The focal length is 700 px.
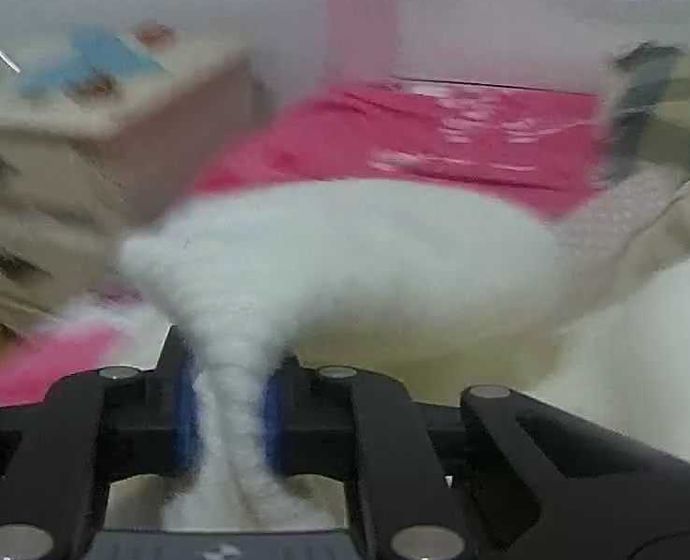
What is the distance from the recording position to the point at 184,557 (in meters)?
0.060

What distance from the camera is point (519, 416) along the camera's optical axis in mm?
92

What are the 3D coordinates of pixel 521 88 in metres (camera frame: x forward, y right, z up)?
(0.852, 0.231, 0.238)

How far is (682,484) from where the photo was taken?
71mm

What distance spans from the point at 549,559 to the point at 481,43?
86.6cm

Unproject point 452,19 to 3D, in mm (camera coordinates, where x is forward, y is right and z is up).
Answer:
(850, 146, 330)

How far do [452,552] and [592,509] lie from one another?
0.053 ft

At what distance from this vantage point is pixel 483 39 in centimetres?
84.6

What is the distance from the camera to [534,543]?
63 millimetres

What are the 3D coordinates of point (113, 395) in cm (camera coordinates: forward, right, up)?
(9.9, -3.4, -1.8)

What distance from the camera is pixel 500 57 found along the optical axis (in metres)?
0.846

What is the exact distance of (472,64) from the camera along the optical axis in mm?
862

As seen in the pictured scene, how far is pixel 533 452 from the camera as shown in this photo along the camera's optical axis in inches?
3.22

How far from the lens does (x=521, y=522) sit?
0.074 m
